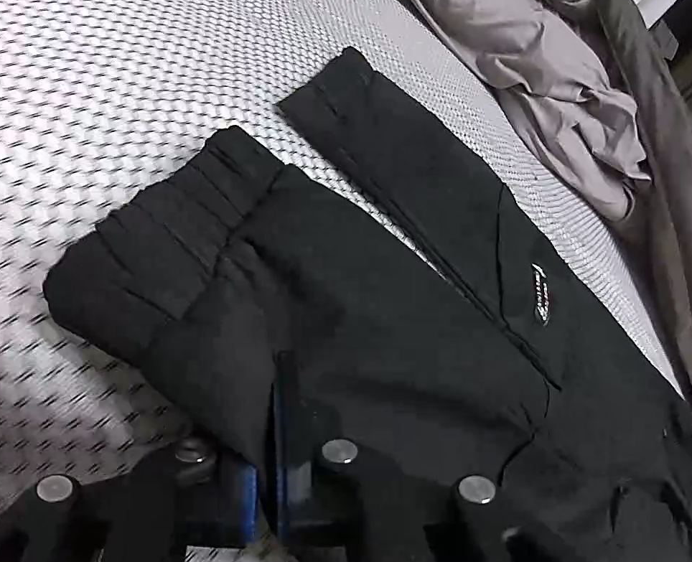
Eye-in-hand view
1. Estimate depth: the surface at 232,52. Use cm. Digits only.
27.5
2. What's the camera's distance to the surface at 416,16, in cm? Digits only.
69.7
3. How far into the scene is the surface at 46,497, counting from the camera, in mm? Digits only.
56
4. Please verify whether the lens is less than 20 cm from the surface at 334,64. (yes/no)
no
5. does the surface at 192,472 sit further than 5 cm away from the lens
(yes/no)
yes
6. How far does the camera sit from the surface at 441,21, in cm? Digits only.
68.8
